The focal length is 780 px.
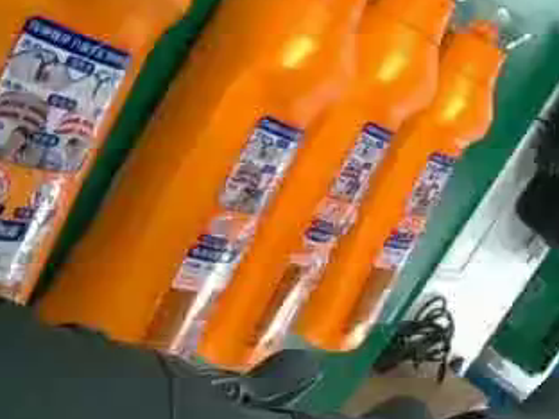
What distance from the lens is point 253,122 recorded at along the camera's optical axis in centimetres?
38.5

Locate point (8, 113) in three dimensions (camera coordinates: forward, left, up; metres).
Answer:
(0.279, 0.089, 0.032)

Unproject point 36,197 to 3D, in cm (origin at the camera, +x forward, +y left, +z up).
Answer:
(30.1, 8.6, 0.4)

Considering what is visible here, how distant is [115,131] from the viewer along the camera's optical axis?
0.41m

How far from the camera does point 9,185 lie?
0.29 meters

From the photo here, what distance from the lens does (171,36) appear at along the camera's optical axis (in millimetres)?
395

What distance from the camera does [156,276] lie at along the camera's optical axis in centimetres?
39.4

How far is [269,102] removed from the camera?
0.38 meters

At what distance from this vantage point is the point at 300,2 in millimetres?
375

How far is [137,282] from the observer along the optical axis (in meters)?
0.39

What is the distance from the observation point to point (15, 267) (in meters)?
0.31
